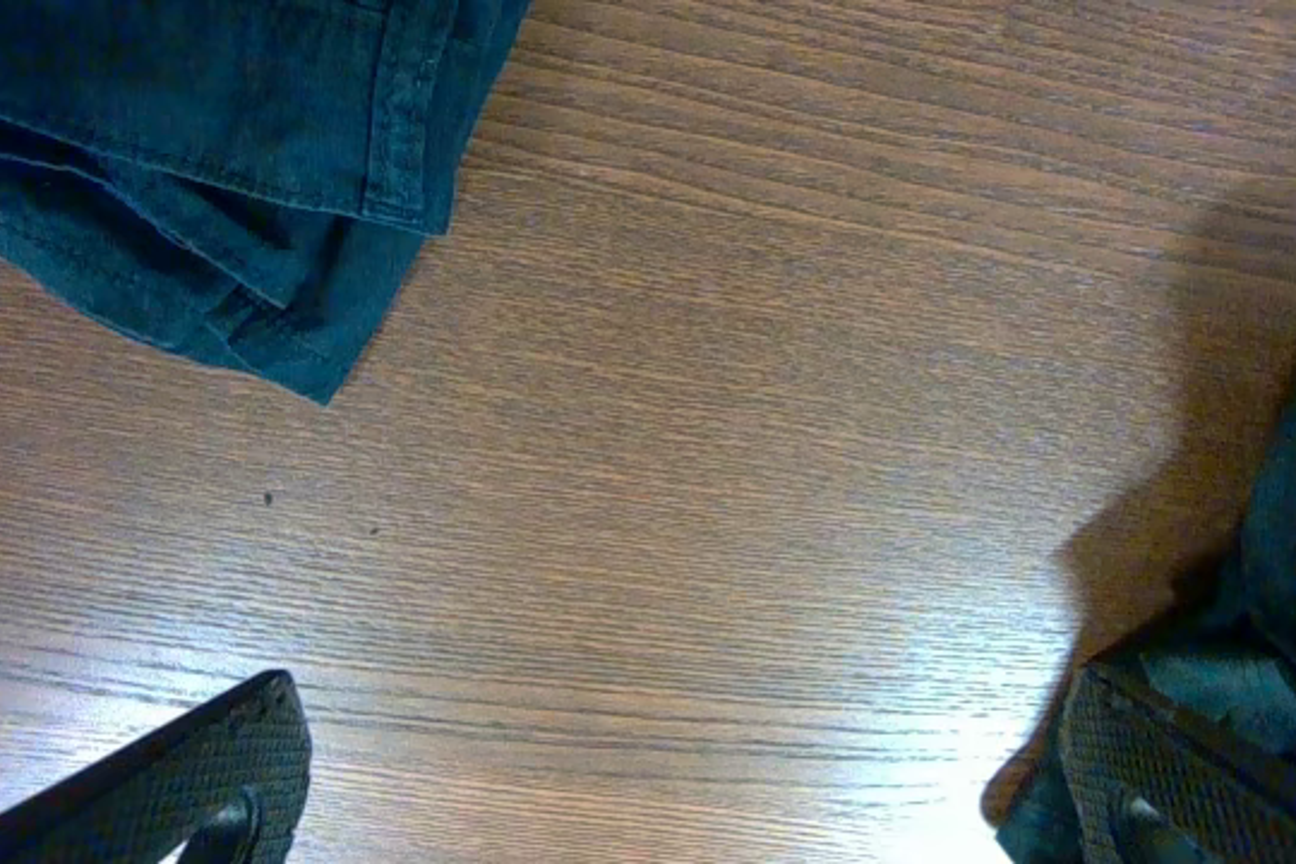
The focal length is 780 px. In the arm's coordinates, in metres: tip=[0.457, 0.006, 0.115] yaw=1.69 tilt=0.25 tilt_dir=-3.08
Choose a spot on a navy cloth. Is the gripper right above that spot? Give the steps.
Navy cloth: pixel (190, 152)
Going straight down, the gripper lands at: (680, 466)
Gap right in the picture ~ -0.102 m
Gap up in the picture ~ 0.076 m
Picture right, in the arm's axes = (cos(yaw), sin(yaw)) = (cos(1.69), sin(1.69)) = (-0.119, 0.993)
Picture up, in the arm's axes = (-sin(yaw), cos(yaw)) = (-0.993, -0.119)
Move = gap right * picture right + gap up * picture up = -0.102 * (-0.119, 0.993) + 0.076 * (-0.993, -0.119) = (-0.063, -0.110) m
Target = tip + move = (0.457, 0.006) + (-0.063, -0.110) = (0.394, -0.104) m
Distance to move = sqrt((-0.063)**2 + (-0.110)**2) = 0.127 m
Lined up (within 0.02 m)? 0.127 >= 0.02, so no
